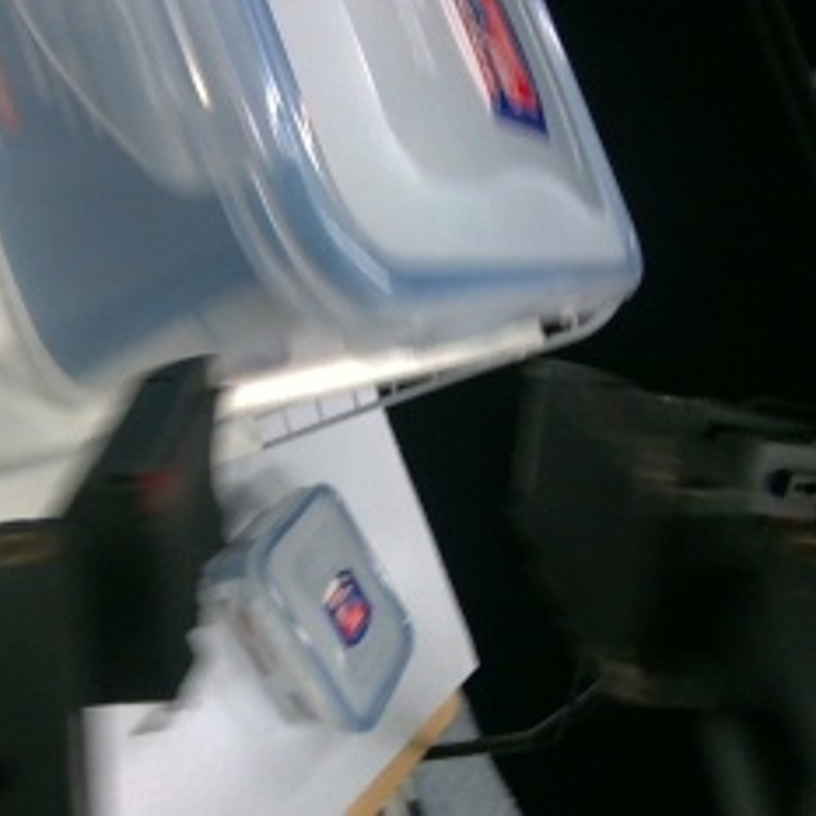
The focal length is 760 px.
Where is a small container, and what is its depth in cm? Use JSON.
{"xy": [302, 597], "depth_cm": 40.3}
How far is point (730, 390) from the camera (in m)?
1.07
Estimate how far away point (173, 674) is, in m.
0.08
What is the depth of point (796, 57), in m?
0.96
